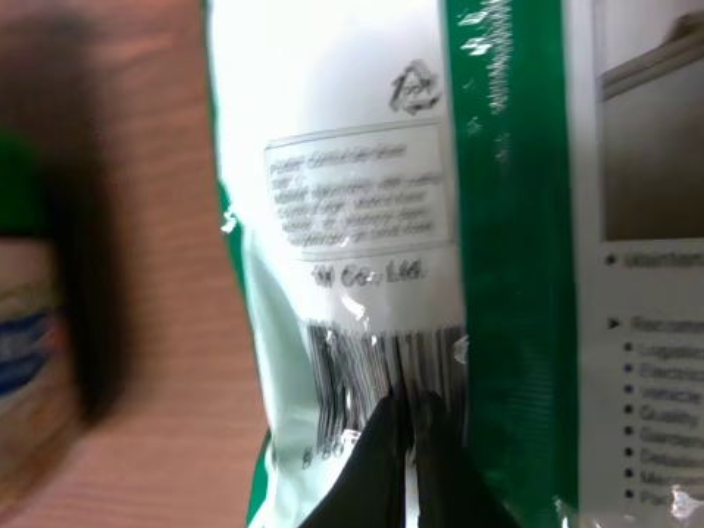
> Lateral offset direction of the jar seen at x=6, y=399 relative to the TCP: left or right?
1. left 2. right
1
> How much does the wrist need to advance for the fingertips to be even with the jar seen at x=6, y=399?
0.7 cm
